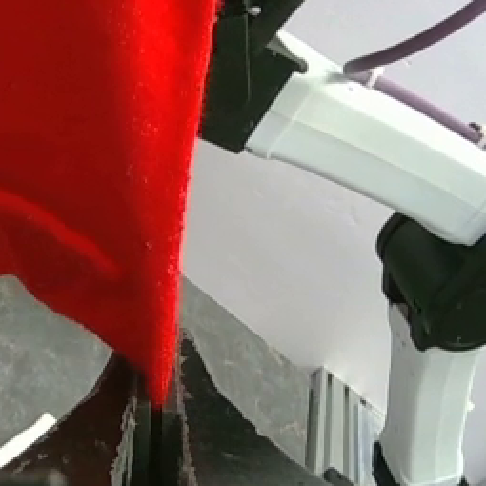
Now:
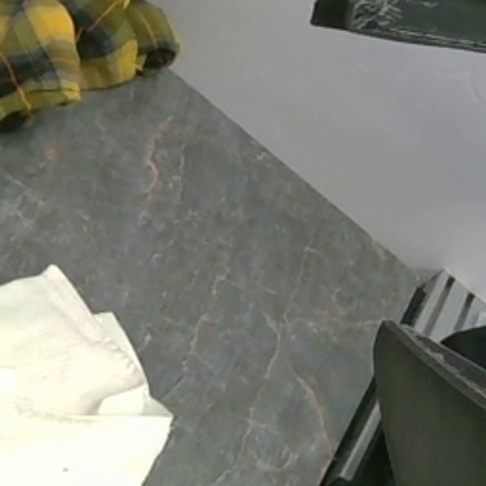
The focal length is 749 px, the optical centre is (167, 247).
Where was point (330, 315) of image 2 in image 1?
[259, 425]
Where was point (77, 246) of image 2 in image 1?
[54, 388]
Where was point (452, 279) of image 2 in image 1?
[330, 374]
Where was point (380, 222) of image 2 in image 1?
[269, 327]
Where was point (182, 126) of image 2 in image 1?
hidden
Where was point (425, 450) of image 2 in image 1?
on the gripper
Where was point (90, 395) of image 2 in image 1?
out of view
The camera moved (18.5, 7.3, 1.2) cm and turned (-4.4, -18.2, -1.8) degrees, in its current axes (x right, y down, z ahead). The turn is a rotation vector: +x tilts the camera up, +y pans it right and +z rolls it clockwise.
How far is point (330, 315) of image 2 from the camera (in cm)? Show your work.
In image 1: (259, 425)
Lens distortion: small
Without the rotation = (259, 425) rotated by (4.4, 18.2, 1.8) degrees = (510, 386)
Disparity in x = 510 − 330 = 180 px
Pixels from centre = 510 − 167 = 343 px
Depth = (focal length × move right − pixels from centre × move ahead) / disparity = (749 × 18.5 − 343 × 1.2) / 180 = (13856.5 − 411.6) / 180 = 13444.9 / 180 = 74.7 cm
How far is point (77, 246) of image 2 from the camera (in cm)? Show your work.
In image 1: (54, 388)
Lens distortion: small
Without the rotation = (54, 388) rotated by (4.4, 18.2, 1.8) degrees = (291, 329)
Disparity in x = 291 − 77 = 214 px
Pixels from centre = 291 − 167 = 124 px
Depth = (focal length × move right − pixels from centre × move ahead) / disparity = (749 × 18.5 − 124 × 1.2) / 214 = (13856.5 − 148.8) / 214 = 13707.7 / 214 = 64.1 cm
